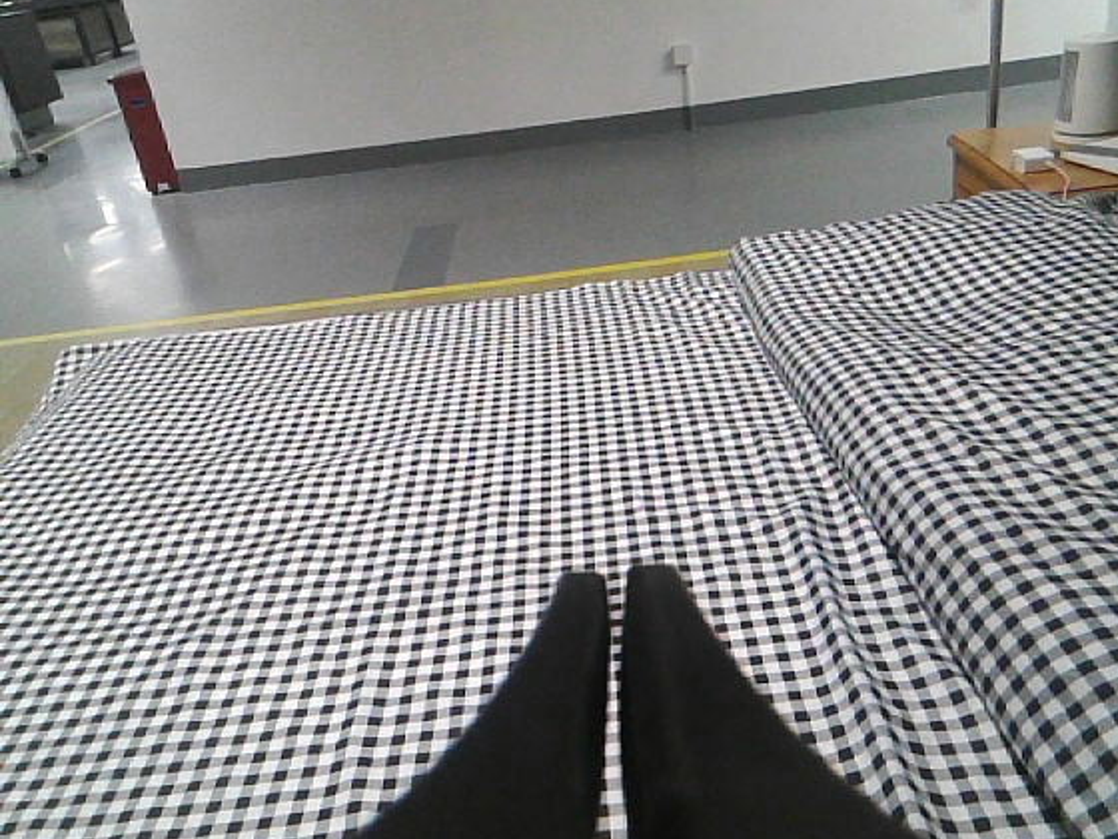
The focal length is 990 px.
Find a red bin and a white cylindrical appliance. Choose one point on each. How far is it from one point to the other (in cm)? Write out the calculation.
Red bin: at (166, 180), depth ≈ 448.1 cm
White cylindrical appliance: at (1093, 62), depth ≈ 178.6 cm
Gap across the image ≈ 288.2 cm
Depth gap = 448.1 - 178.6 = 269.5 cm
Total distance = √(gap across the image² + depth gap²) = √(288.2² + 269.5²) = 394.6 cm
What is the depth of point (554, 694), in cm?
8.8
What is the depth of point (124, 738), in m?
0.740
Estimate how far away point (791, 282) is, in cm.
126.6
